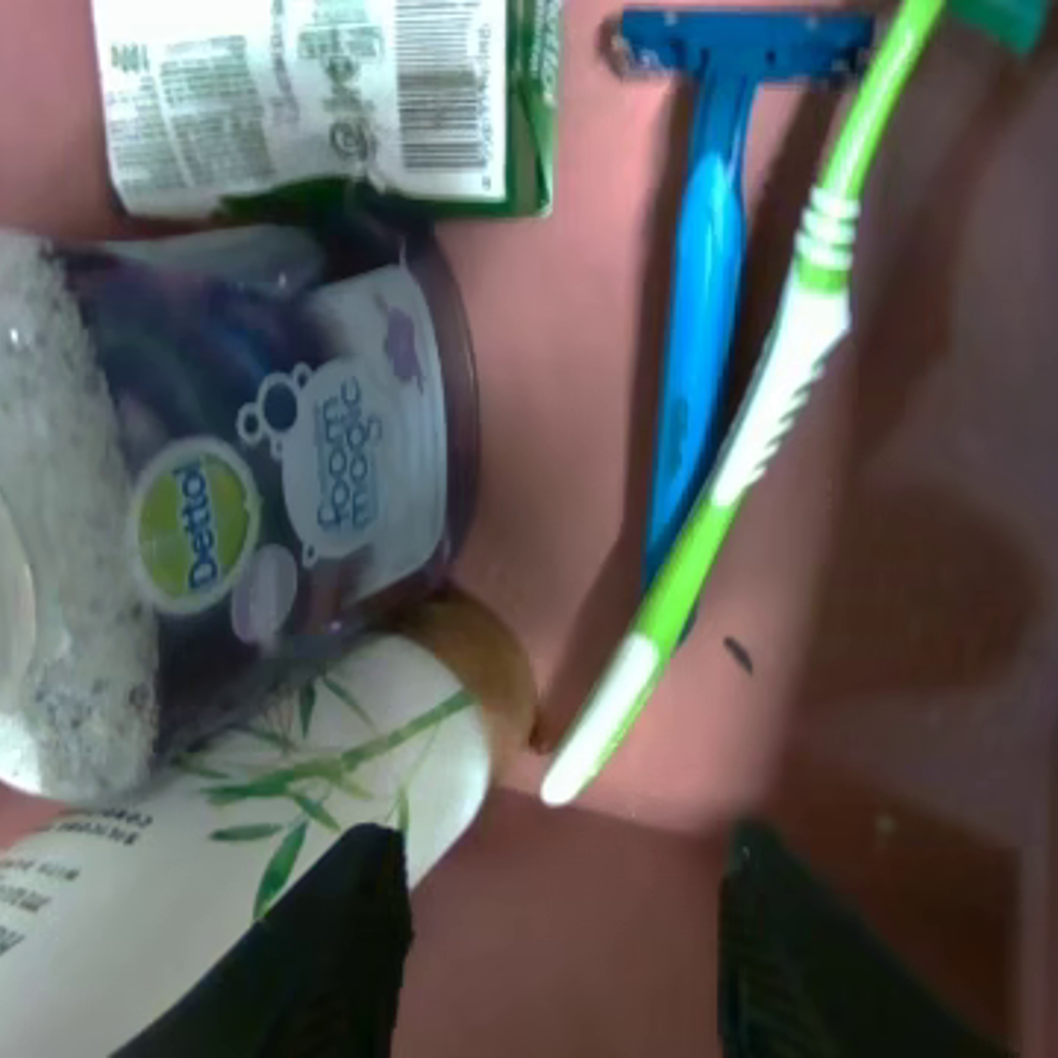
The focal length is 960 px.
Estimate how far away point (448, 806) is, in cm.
17.7
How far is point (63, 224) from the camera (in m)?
0.187
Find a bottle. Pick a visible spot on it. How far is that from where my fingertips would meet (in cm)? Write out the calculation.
Where the fingertips would meet: pixel (526, 868), depth ≈ 9.5 cm
Bottle: pixel (113, 474), depth ≈ 11.6 cm
Forward = object depth - fingertip depth = 11.6 - 9.5 = 2.1 cm
Right of the fingertips ≈ -5.1 cm
Down from the fingertips ≈ -4.1 cm
Straight-line distance = sqrt(forward^2 + right^2 + down^2) = sqrt(2.1^2 + (-5.1)^2 + (-4.1)^2) = 6.9 cm
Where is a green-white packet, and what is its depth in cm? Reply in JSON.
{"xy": [283, 101], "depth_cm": 16.2}
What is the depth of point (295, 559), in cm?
14.8
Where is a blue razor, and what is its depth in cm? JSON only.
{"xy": [736, 48], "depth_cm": 15.3}
